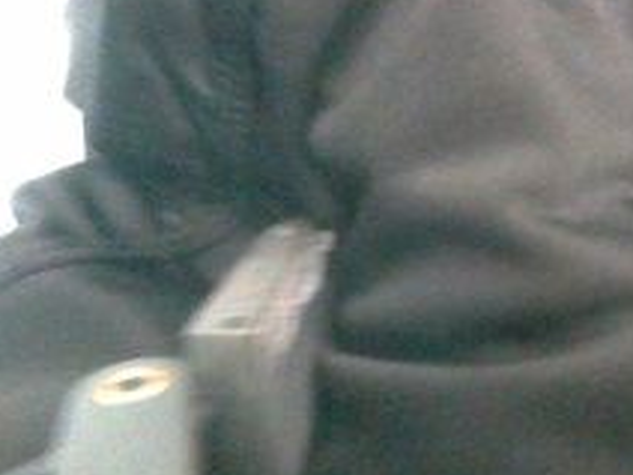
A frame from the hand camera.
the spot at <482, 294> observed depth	8.0 cm
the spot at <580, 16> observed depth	8.7 cm
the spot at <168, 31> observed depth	11.3 cm
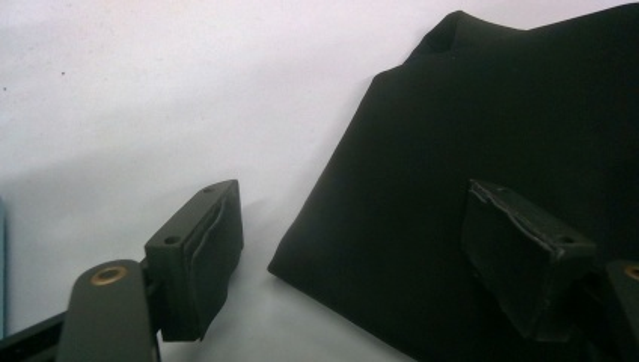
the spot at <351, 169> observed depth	12.1 cm
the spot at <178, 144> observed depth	11.9 cm
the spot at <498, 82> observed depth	13.6 cm
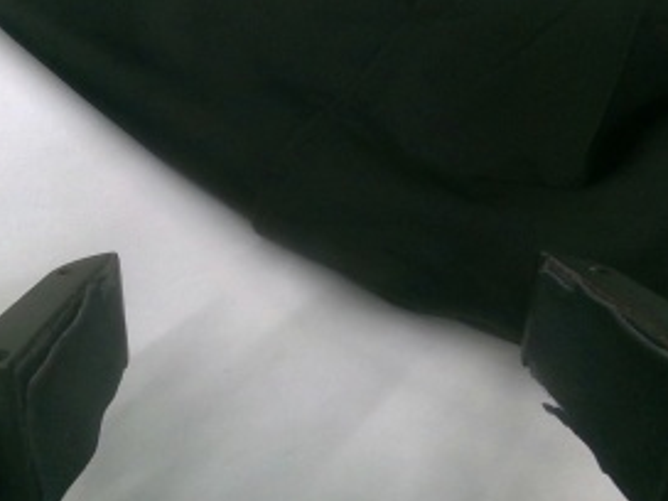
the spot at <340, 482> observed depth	11.7 cm
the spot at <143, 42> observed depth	16.1 cm
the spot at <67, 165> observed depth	13.9 cm
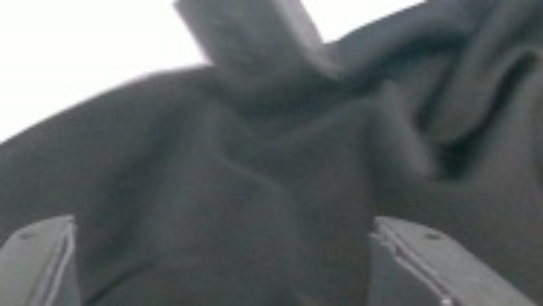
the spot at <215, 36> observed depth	16.8 cm
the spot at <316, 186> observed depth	16.5 cm
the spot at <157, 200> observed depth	15.3 cm
